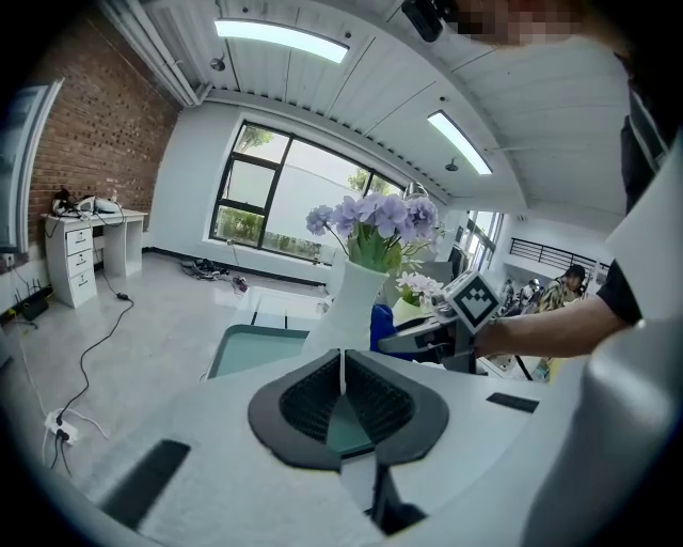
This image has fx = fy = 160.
closer to camera: the surface at (281, 228) or the surface at (454, 243)?
=> surface at (281, 228)
Compare the depth of the surface at (350, 274) and the surface at (304, 274). Which is farther?
=> surface at (304, 274)
Depth reading at the surface at (289, 245) (m)? Digits only.
=> 2.9
How far would I have to move to get from the surface at (281, 228) to the surface at (454, 243) in a straight line (m)? Digits only.
=> 4.2
State how much farther from the camera the surface at (462, 203) is than the surface at (299, 322). Measure in m. Digits only.
=> 2.7
